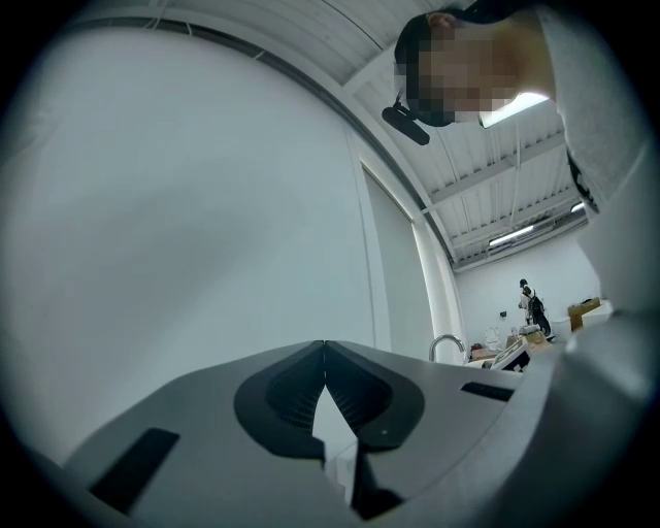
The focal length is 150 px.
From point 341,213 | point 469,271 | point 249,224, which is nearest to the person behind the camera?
point 249,224

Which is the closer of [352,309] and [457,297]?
[352,309]

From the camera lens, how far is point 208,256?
7.54 inches

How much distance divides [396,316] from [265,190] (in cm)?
95.9

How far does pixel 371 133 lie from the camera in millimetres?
1319

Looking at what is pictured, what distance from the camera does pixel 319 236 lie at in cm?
36.5

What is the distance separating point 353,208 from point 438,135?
1.869 m

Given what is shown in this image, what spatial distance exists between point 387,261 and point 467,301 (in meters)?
5.048

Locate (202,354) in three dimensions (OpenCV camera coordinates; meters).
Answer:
(-0.160, 0.114, 0.147)

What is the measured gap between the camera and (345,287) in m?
0.372

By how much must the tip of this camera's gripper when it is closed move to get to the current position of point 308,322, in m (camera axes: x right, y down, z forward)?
(-0.047, 0.052, 0.162)

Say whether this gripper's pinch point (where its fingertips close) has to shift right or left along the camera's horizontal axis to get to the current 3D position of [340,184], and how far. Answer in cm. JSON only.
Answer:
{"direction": "right", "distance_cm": 3.2}

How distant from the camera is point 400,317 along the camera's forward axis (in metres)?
0.958

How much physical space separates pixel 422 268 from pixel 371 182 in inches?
49.05

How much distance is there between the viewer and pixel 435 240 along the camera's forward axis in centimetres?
274.0

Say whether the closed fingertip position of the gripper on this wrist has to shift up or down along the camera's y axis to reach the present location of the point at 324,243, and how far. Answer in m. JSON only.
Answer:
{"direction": "up", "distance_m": 0.103}

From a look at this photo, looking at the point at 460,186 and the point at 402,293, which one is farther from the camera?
the point at 460,186

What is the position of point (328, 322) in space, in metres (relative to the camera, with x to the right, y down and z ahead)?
(-0.003, 0.117, 0.303)

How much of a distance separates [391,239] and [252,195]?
1201mm

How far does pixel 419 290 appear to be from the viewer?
145.6cm

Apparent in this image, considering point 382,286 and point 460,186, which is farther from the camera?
point 460,186

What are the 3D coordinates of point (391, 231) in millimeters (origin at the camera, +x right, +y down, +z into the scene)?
(557, -299, 1345)

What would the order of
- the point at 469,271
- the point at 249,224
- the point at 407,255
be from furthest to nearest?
the point at 469,271 → the point at 407,255 → the point at 249,224

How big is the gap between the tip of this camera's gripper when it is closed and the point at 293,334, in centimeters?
16.4

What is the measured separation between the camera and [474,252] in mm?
3880

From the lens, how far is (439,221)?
7.845 ft

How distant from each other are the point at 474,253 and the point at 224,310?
20.090ft
